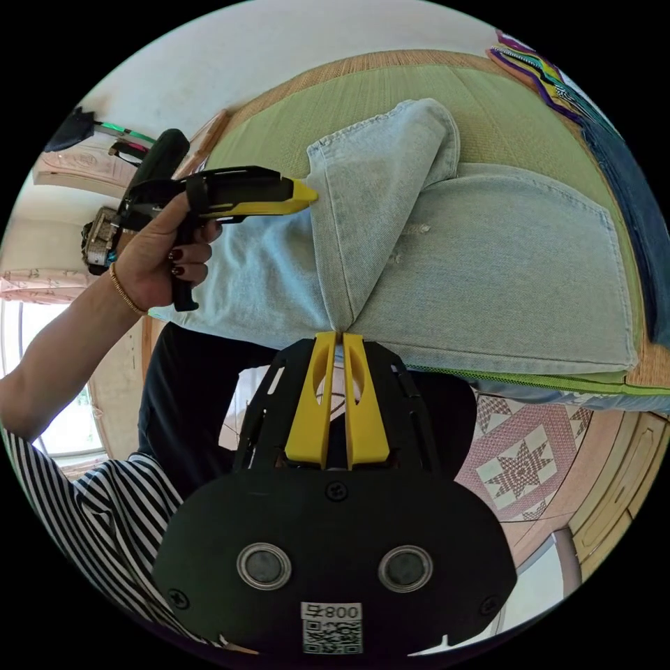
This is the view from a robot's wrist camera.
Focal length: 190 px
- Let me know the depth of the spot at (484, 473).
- The spot at (484, 473) sits about 0.621 m away.
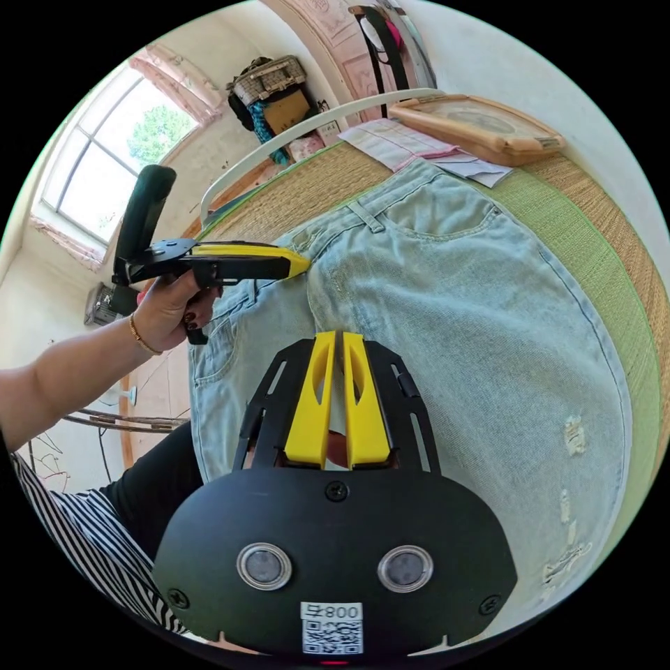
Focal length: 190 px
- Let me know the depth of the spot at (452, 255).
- The spot at (452, 255) sits about 0.176 m away.
